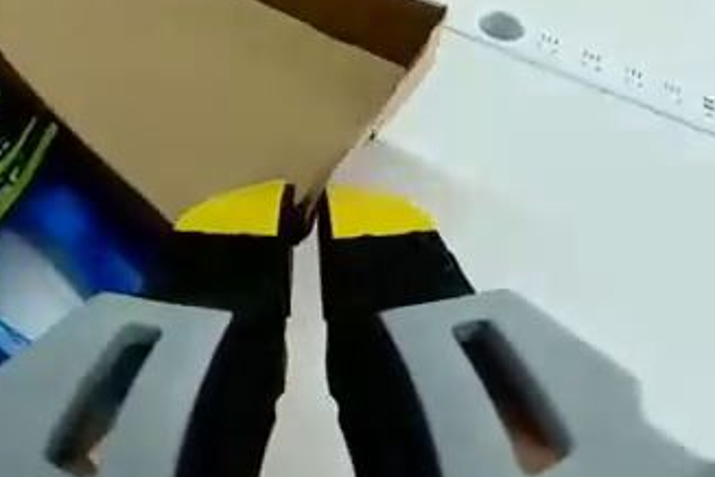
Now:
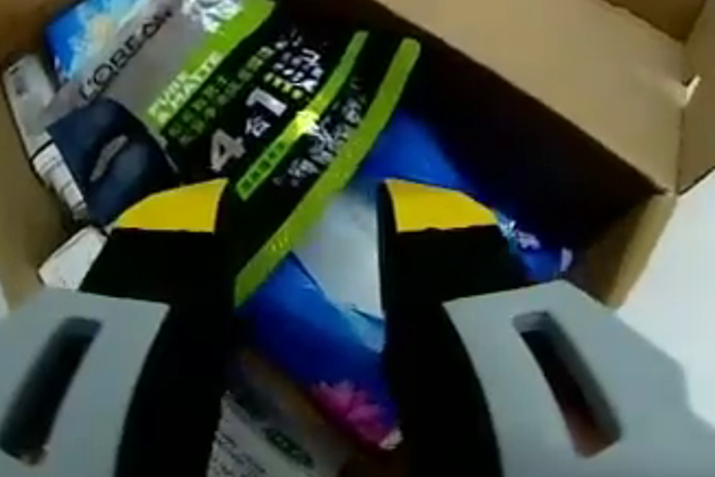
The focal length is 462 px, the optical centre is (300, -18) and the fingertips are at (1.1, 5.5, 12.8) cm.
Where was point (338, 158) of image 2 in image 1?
out of view
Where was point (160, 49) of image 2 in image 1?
out of view
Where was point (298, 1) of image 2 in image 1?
[9, 91]
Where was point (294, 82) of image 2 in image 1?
out of view
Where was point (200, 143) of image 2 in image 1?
out of view
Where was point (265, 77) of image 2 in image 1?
out of view
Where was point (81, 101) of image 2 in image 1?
out of view
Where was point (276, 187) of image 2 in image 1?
out of view
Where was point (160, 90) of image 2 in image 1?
out of view
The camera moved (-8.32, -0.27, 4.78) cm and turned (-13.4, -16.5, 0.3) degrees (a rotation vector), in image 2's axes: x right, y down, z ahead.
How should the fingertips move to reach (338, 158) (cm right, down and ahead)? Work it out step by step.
Same point in image 1: out of view, so can't triangulate
Estimated depth ≈ 13.3 cm
Right of the camera ≈ 1.1 cm
Down from the camera ≈ 5.3 cm
Offset = (right, down, depth) − fingertips = (1.1, 5.3, 13.3) − (1.1, 5.5, 12.8) = (0.0, -0.2, 0.5) cm
Between the fingers? maybe
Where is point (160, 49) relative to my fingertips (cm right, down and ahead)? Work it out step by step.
Same point in image 1: out of view, so can't triangulate
Estimated depth ≈ 20.6 cm
Right of the camera ≈ -6.5 cm
Down from the camera ≈ 3.1 cm
Offset = (right, down, depth) − fingertips = (-6.5, 3.1, 20.6) − (1.1, 5.5, 12.8) = (-7.6, -2.4, 7.8) cm
Between the fingers? no
